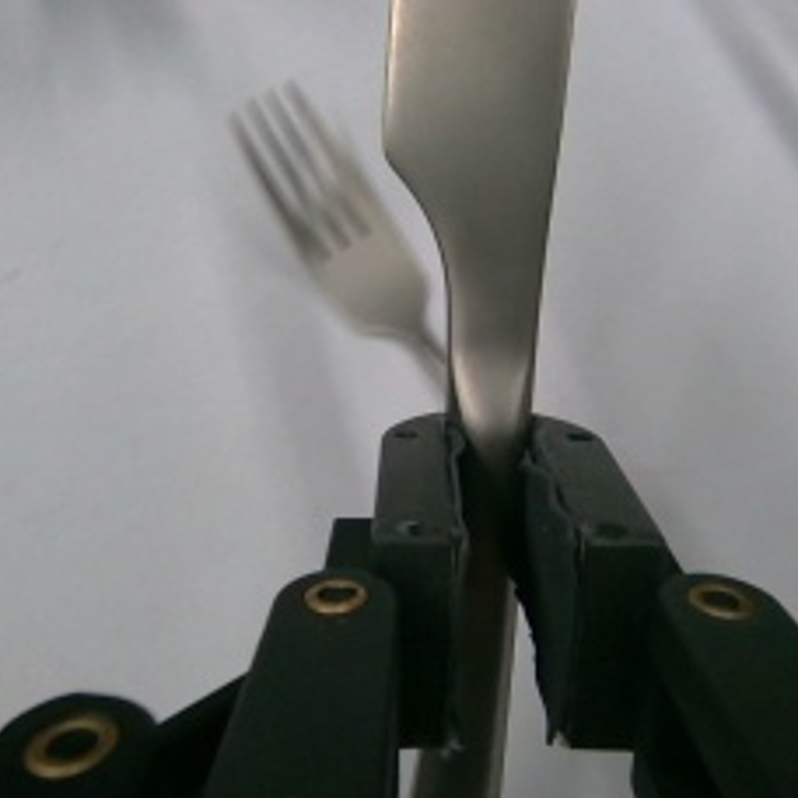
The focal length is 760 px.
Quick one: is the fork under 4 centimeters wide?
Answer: yes
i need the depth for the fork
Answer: 19.9 centimeters
